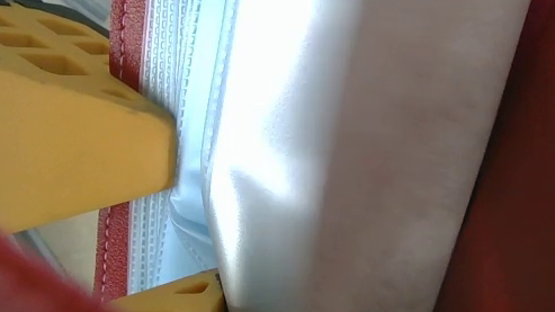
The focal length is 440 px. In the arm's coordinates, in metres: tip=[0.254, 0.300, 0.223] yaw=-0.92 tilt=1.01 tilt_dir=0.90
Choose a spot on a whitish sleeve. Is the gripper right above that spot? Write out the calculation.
Whitish sleeve: pixel (366, 142)
Where the gripper would land: (343, 286)
Error right in the image ≈ 0.017 m
Error up in the image ≈ 0.014 m
Image right, in the arm's axes = (cos(yaw), sin(yaw)) = (cos(-0.92), sin(-0.92)) = (0.606, -0.796)
Image up, in the arm's axes = (-sin(yaw), cos(yaw)) = (0.796, 0.606)
Move = error right × image right + error up × image up = 0.017 × (0.606, -0.796) + 0.014 × (0.796, 0.606) = (0.021, -0.005) m
Goal = tip + move = (0.254, 0.300) + (0.021, -0.005) = (0.275, 0.295) m
Distance to move = √(0.021² + (-0.005)²) = 0.022 m
Lined up (within 0.02 m)? 0.022 ≥ 0.02, so no
